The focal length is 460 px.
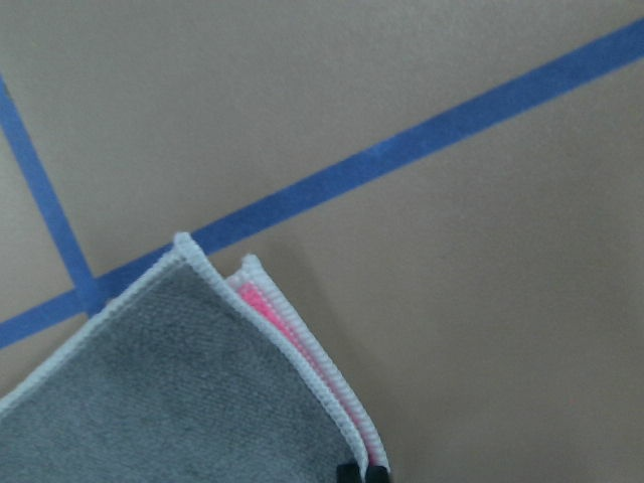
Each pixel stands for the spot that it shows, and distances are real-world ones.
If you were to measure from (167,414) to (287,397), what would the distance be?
4.8 centimetres

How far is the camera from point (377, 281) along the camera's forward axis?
0.169m

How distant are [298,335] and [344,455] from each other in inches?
1.81

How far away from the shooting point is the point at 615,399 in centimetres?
15.6

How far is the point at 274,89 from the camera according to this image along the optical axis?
16.9cm

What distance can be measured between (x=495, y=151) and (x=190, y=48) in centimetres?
11.7

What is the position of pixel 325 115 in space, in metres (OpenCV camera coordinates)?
(0.001, -0.045, 0.166)

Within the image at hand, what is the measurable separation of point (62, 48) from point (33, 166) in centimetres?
5.1

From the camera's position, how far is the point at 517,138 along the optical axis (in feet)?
0.498

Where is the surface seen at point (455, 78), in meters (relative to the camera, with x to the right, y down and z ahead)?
(0.044, -0.053, 0.154)

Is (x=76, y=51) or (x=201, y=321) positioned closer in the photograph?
(x=201, y=321)

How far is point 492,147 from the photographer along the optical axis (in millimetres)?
154

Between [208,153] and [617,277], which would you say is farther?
[208,153]

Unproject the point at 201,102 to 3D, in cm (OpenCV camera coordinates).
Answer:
(-4.6, -5.2, 17.6)

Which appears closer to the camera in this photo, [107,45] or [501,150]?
[501,150]

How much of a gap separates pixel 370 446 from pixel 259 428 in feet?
0.137

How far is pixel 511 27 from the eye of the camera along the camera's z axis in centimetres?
14.8

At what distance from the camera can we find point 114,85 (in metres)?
0.184

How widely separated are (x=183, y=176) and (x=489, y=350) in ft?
0.432

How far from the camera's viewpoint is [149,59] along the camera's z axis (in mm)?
179

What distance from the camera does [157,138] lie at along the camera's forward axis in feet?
0.600
